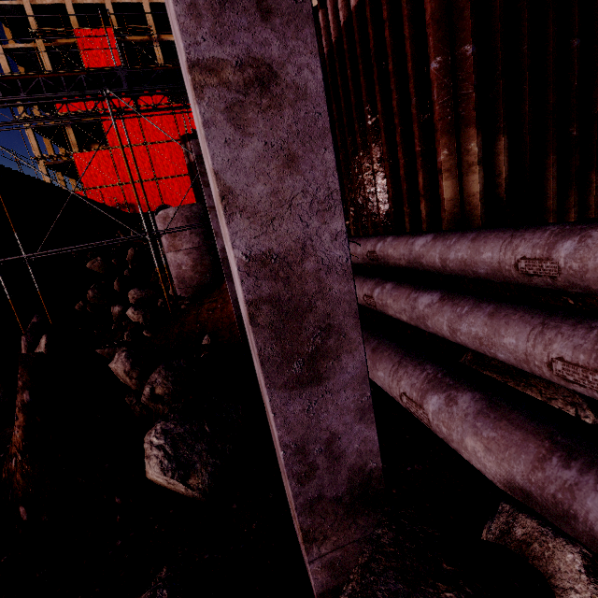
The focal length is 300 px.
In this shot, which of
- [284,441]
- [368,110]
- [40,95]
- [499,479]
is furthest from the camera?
[40,95]

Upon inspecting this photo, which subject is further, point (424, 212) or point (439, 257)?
point (424, 212)

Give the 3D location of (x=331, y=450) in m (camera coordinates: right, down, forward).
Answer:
(0.19, 0.90, 1.77)

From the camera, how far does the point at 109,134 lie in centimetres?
3444

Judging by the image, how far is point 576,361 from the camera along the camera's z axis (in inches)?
90.9

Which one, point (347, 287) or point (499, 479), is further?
point (499, 479)

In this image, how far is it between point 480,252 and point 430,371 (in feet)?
5.88

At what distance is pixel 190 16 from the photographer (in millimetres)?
1221

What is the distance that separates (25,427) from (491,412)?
13.8ft

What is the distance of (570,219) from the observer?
527 centimetres

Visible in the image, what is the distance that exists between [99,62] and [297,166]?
46.3 meters

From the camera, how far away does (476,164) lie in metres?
4.54

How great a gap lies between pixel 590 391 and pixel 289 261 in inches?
102

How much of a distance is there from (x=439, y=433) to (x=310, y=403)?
1507 mm

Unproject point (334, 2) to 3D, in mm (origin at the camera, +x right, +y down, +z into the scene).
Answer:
(774, -6554, 6605)

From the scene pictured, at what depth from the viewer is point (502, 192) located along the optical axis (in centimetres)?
477

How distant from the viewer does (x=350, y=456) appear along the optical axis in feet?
5.97

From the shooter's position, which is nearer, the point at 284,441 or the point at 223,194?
the point at 223,194

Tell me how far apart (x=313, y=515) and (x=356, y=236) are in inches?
240

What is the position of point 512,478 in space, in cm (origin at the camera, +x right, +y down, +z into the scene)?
(133, 112, 187)

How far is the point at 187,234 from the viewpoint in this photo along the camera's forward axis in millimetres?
11508

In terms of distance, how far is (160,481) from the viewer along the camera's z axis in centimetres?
291

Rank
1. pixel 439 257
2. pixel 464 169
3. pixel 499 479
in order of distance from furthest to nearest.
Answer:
pixel 464 169 > pixel 439 257 > pixel 499 479
